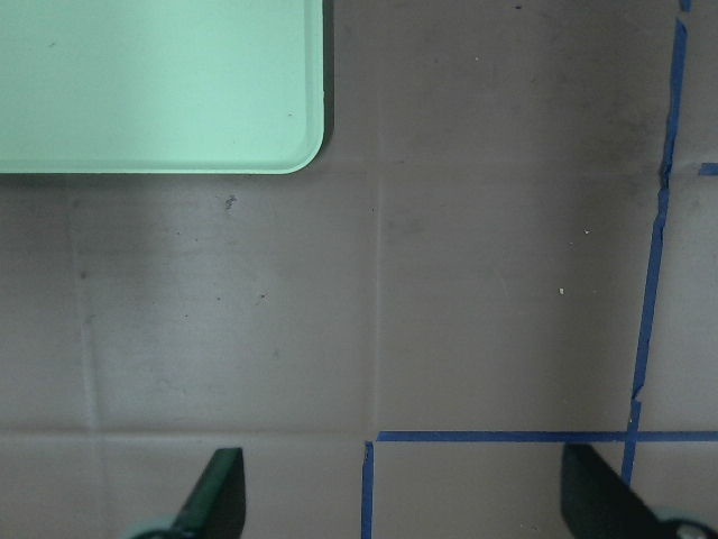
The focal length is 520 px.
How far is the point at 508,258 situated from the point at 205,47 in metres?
0.291

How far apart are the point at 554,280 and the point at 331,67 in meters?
0.250

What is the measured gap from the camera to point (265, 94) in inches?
15.81

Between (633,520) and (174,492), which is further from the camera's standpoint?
(174,492)

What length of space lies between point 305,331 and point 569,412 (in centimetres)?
24.5

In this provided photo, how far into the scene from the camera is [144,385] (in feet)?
1.482

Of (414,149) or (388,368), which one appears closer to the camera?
(414,149)

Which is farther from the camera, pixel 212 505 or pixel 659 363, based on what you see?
pixel 659 363

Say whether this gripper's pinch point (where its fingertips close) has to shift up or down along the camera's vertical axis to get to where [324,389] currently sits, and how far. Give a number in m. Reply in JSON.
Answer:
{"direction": "down", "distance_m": 0.045}

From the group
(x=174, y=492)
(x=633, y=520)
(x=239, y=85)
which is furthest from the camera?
(x=174, y=492)

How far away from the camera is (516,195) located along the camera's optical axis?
42.2 centimetres

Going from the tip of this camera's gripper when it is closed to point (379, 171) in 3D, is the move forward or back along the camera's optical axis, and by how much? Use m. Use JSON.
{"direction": "forward", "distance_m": 0.256}

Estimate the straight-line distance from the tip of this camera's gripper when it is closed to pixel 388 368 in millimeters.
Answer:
293

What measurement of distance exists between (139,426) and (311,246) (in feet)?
0.731

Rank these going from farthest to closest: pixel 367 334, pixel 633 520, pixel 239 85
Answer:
1. pixel 367 334
2. pixel 239 85
3. pixel 633 520

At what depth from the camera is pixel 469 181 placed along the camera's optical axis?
419mm

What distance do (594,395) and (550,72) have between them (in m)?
0.277

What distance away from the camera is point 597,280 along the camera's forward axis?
0.438 meters

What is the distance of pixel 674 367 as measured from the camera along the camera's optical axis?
455mm

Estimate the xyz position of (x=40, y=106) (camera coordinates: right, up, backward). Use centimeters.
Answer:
(-24.6, 12.7, -39.8)

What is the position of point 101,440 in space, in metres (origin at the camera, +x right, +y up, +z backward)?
(-0.230, -0.151, -0.462)

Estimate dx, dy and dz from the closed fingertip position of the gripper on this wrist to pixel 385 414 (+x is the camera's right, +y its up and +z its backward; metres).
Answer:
(0.010, -0.069, -0.301)

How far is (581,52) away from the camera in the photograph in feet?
1.311

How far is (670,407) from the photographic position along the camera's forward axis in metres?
0.463

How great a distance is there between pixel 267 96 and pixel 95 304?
0.224 m

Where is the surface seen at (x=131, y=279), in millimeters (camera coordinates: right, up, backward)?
(-190, -6, -432)

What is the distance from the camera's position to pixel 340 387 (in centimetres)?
45.5
